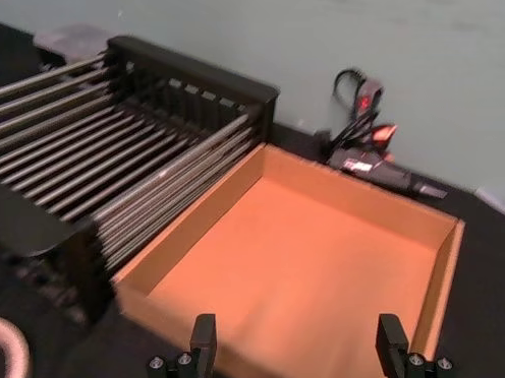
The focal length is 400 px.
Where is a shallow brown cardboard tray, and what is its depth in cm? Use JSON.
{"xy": [295, 250], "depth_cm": 34.8}
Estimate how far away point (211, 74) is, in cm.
39.7
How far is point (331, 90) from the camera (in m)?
0.452
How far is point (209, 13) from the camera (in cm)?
48.0
